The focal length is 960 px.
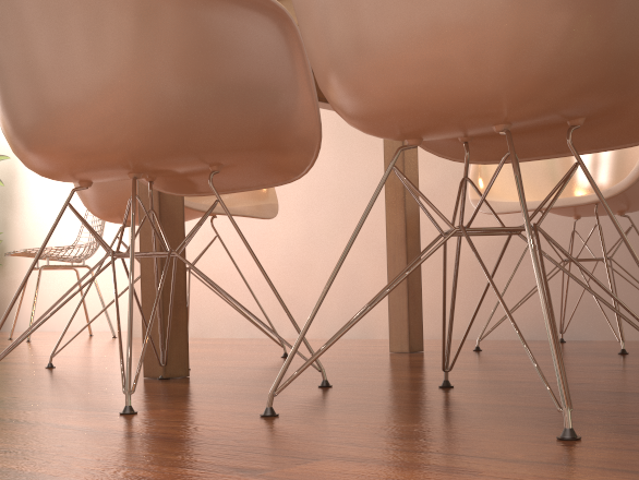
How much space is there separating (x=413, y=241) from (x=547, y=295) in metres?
1.66

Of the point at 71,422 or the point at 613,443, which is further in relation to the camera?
the point at 71,422

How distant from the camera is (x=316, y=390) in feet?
5.94

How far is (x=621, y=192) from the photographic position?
2618mm

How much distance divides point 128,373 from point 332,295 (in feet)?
8.56

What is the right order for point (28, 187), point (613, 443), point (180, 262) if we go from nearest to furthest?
point (613, 443)
point (180, 262)
point (28, 187)

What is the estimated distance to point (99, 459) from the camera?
1.06 metres

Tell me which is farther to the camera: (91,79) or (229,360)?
(229,360)

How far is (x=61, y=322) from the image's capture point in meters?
6.65

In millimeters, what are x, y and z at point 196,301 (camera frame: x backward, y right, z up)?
(-4675, -597, -302)

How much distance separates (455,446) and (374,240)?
114 inches

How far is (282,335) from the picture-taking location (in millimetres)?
4292

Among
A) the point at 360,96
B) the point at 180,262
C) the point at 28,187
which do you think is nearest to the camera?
the point at 360,96

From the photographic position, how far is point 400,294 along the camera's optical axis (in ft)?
9.57

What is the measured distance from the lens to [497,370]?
2.15 metres

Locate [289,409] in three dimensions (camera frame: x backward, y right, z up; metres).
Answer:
(-1.50, -0.05, -0.27)

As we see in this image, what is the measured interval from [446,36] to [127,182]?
1.52 m

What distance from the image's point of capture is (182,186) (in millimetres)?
2124

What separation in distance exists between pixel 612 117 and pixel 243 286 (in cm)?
308

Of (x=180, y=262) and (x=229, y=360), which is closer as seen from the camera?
(x=180, y=262)

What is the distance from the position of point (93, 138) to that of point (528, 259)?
219 cm

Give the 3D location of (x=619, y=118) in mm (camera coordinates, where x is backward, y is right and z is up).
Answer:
(-1521, 471, 190)

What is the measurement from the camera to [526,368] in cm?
219
